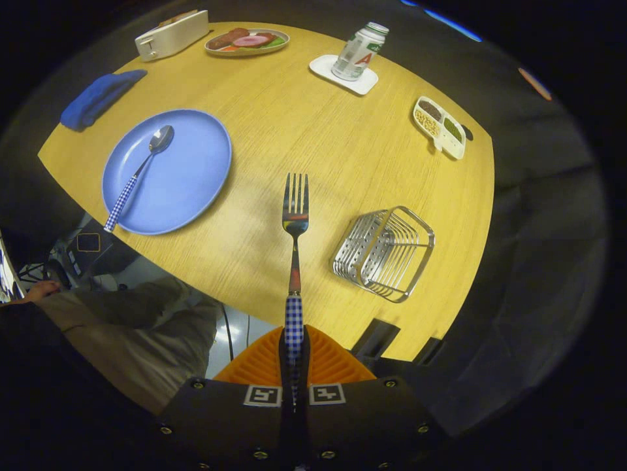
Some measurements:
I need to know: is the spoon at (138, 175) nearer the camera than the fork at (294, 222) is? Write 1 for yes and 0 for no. 0
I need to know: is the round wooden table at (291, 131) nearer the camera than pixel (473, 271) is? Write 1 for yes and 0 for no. 1
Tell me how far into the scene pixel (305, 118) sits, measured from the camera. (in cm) 30.2 cm
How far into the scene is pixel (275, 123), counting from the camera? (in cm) 28.9 cm
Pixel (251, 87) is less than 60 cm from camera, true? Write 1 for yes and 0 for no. 1
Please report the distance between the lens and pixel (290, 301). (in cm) 13.1 cm
